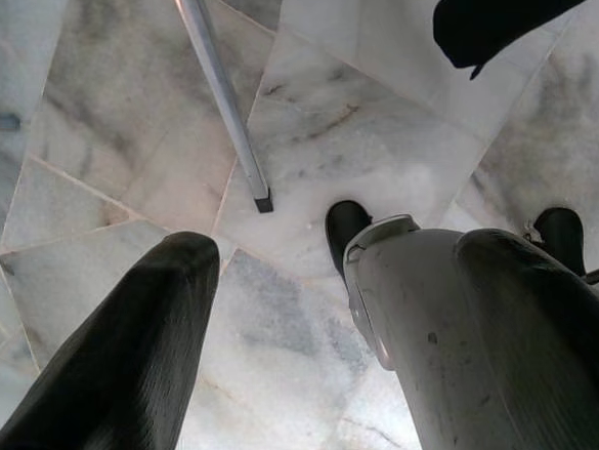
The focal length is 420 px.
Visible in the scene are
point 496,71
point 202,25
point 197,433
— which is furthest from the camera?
point 197,433

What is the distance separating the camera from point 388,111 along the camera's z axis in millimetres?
599

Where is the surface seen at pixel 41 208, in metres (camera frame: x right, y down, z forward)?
(-0.393, -0.025, 0.645)

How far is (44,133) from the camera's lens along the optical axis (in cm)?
63.7

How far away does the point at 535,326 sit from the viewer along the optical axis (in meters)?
0.070

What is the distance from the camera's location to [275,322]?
63.0cm

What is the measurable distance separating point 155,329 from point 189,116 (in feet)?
1.952

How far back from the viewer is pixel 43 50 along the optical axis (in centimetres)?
62.8

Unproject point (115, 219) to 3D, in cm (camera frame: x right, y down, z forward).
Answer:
(-27.8, -0.7, 63.7)

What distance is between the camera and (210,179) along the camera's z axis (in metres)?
0.621

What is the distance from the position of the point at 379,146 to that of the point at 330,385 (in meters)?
0.368

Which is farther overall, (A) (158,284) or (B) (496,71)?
(B) (496,71)

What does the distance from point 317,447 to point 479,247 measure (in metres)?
0.643

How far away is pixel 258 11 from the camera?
1.972ft

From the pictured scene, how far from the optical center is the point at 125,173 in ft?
2.070

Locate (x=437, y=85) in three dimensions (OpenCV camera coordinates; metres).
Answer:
(0.200, -0.201, 0.593)

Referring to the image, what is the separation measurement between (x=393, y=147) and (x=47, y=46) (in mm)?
533

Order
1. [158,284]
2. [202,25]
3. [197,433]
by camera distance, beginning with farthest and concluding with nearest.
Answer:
1. [197,433]
2. [202,25]
3. [158,284]

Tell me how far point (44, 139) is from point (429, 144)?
57.5 centimetres

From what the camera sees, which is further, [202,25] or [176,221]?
[176,221]

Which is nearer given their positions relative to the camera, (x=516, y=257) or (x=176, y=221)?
(x=516, y=257)

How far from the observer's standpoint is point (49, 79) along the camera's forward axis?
0.630m

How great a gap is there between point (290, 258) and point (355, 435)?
0.955ft
